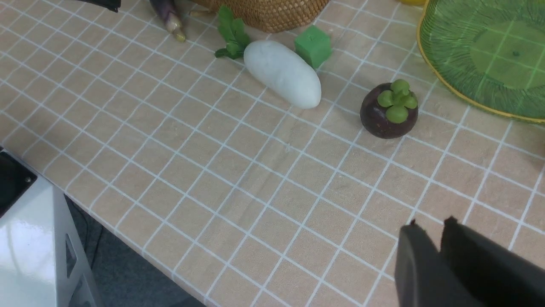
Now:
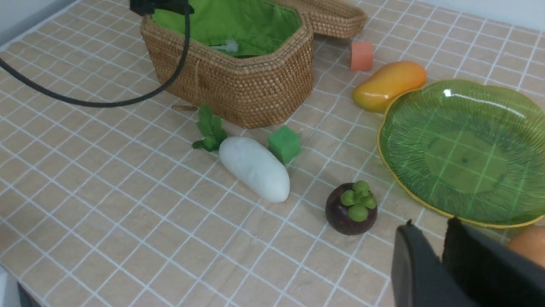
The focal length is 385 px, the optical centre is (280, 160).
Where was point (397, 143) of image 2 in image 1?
[439, 38]
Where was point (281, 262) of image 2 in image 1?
[315, 168]
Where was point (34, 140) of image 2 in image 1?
[56, 58]
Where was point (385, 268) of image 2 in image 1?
[425, 170]
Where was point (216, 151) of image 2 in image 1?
[241, 58]
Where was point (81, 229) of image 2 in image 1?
[115, 143]
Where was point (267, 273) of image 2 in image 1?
[302, 179]
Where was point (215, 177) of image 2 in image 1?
[242, 86]
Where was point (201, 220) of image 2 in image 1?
[232, 130]
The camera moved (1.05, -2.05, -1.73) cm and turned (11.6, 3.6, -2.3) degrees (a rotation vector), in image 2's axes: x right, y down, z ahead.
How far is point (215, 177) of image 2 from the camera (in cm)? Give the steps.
Same point in image 1: (242, 86)
Lens distortion: small
Without the rotation = (242, 86) rotated by (-11.6, -3.6, 2.3) degrees = (220, 163)
Disparity in y = 163 - 177 = -14 px
Pixels from centre = 163 - 160 = 3 px
Depth = (focal length * move down - pixels from centre * move ahead) / disparity = (385 * (-2.05) - 3 * (-1.73)) / (-14) = (-789.25 - (-5.19)) / (-14) = -784.06 / (-14) = 56.0 cm
